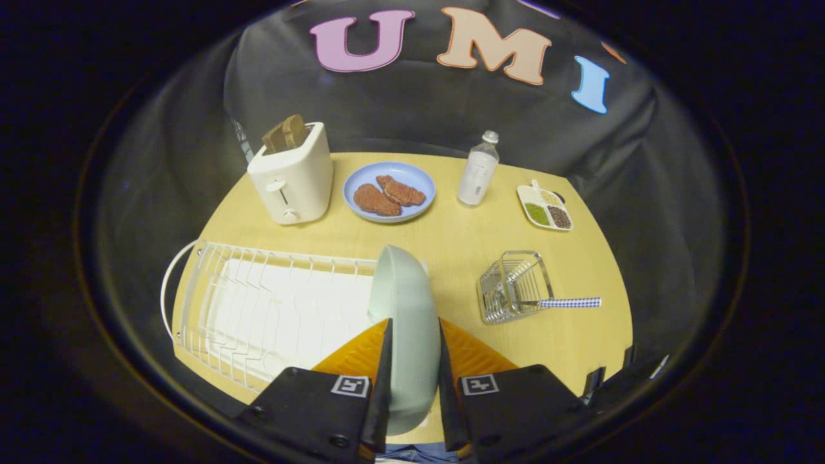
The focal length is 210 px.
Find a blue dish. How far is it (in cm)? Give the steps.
Pixel: (405, 173)
Edge pixels: (343, 192), (435, 192)
Size in the image = 435 - 343 = 92 px
Real size ≈ 20.2 cm
Depth = focal length · real size / size in the image = 210 · 20.2 / 92 = 46.1 cm
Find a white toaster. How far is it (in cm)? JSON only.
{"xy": [291, 173], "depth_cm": 28.4}
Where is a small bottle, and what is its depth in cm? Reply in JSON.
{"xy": [482, 160], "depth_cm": 35.4}
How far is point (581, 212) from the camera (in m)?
0.524
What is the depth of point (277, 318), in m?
0.253
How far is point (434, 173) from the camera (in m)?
0.528
